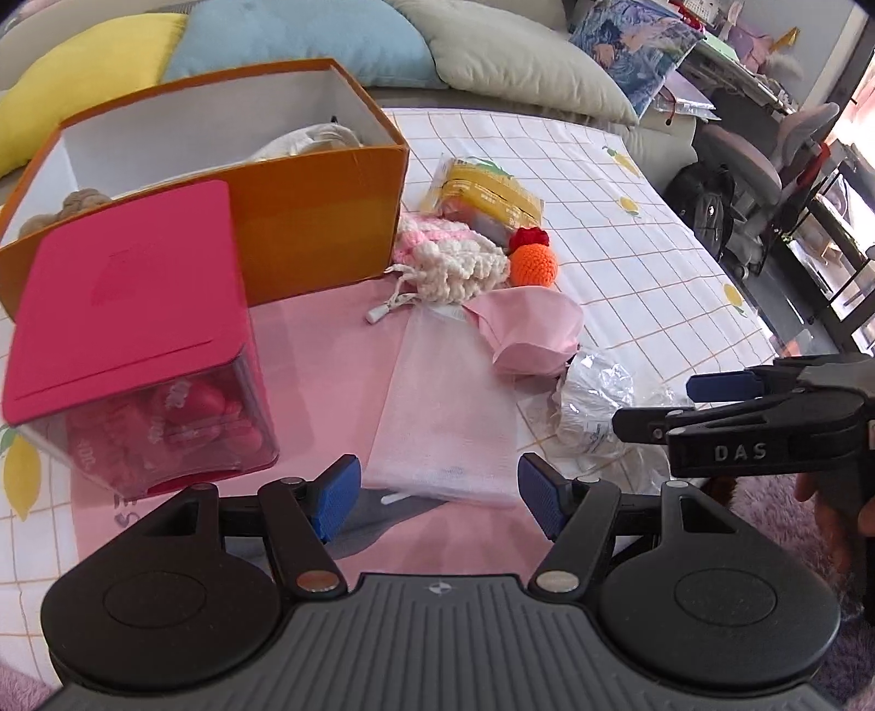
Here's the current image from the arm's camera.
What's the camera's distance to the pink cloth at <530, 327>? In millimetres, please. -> 261 millimetres.
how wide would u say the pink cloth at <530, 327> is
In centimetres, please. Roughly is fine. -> 7 centimetres.
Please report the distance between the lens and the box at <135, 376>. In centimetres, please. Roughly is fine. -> 11 centimetres.
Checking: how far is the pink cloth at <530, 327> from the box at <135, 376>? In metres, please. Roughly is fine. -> 0.22 metres.
